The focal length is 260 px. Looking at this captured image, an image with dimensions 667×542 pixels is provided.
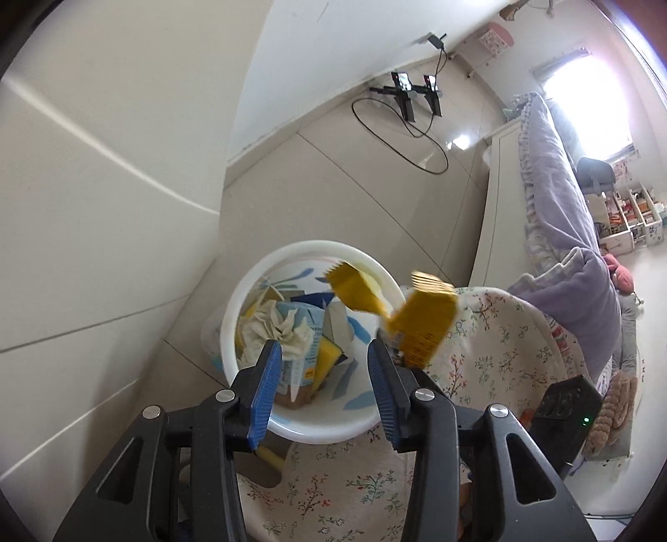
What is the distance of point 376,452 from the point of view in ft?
0.722

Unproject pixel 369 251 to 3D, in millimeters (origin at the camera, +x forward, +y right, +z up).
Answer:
(658, 110, 75)

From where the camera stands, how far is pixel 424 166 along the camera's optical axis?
84.5 cm

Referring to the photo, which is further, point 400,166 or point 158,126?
point 400,166

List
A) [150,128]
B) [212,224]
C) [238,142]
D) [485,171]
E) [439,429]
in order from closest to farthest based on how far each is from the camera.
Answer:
[439,429] < [150,128] < [212,224] < [238,142] < [485,171]

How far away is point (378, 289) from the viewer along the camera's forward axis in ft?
0.897

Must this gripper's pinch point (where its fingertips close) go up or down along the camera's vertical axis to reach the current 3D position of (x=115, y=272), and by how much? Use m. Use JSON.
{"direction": "up", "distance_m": 0.040}

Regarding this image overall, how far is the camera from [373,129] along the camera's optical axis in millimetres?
767

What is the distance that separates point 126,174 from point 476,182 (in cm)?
131.3

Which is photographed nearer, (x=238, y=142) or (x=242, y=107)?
(x=242, y=107)

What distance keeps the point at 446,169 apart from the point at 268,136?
0.772m

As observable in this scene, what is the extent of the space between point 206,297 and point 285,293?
0.762 feet

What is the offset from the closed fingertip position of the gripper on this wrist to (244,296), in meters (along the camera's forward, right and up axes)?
(0.075, -0.068, 0.022)

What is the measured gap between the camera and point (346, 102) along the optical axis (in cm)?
74.6

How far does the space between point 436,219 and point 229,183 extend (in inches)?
26.07

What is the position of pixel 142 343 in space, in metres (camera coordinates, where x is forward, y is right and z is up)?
(0.264, -0.240, -0.082)

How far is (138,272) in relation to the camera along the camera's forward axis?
0.160 meters

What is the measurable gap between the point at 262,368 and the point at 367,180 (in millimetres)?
707

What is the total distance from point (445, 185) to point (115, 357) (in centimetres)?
107.0

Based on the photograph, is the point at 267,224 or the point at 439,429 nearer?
the point at 439,429

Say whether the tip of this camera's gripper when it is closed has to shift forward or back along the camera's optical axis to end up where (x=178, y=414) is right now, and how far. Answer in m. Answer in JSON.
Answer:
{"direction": "back", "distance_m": 0.063}

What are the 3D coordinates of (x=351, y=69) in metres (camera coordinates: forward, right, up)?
(0.525, 0.067, 0.579)

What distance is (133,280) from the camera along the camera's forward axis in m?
0.159

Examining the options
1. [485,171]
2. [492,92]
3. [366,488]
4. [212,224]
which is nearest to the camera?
[366,488]

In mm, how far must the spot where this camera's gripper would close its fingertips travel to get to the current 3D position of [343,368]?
209

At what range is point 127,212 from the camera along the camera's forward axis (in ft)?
0.346

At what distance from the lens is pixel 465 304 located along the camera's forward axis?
305 mm
